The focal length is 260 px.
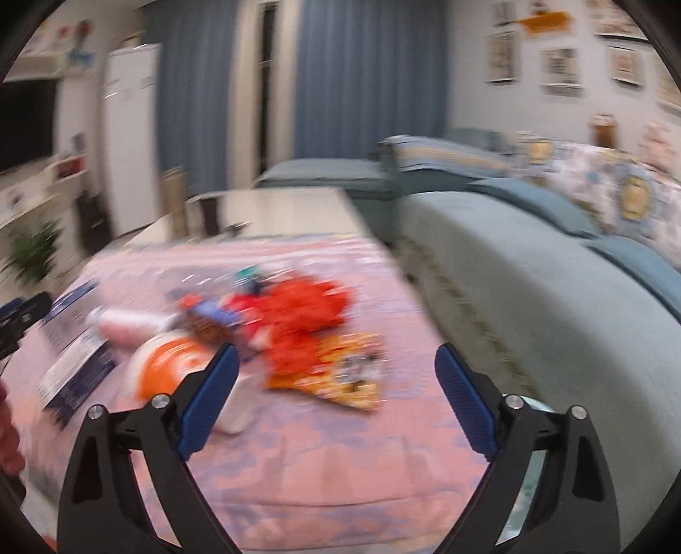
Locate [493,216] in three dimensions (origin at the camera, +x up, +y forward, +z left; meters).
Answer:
(0.205, 0.747, -0.510)

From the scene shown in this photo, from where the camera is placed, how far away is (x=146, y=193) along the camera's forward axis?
1719 mm

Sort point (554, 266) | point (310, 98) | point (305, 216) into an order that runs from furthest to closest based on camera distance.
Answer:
point (310, 98) → point (305, 216) → point (554, 266)

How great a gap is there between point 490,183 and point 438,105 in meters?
1.570

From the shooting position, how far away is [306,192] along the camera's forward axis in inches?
41.85

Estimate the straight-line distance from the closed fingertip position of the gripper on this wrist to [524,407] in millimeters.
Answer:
90

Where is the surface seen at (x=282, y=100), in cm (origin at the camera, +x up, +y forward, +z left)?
(154.7, 187.4, 50.3)

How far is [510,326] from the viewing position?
0.507 metres

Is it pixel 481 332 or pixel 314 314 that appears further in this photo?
pixel 481 332

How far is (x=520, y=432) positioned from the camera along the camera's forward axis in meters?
0.051

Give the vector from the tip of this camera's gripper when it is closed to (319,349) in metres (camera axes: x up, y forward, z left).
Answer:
(-0.037, 0.135, 0.022)

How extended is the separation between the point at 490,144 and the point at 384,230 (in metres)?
1.026

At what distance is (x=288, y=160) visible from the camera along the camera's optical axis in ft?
7.066

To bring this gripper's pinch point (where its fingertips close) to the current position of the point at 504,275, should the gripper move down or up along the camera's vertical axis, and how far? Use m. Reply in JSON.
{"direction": "up", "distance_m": 0.044}

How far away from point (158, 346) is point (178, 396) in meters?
0.184

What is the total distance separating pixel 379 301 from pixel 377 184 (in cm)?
107.2

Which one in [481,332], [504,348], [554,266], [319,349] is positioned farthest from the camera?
[481,332]

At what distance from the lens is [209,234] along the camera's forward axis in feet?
1.989

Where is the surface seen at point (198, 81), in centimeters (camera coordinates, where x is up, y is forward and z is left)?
(175.7, 159.3, 126.2)

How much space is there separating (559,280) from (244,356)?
0.589 meters

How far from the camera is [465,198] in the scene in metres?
0.935

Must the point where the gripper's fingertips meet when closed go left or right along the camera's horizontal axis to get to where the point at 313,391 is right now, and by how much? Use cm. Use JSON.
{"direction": "left", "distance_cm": 2.4}

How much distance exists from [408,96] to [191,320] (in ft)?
8.264

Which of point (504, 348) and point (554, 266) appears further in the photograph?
point (504, 348)

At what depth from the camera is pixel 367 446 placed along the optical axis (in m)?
0.183

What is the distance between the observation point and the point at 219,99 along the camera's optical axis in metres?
1.734

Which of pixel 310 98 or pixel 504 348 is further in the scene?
pixel 310 98
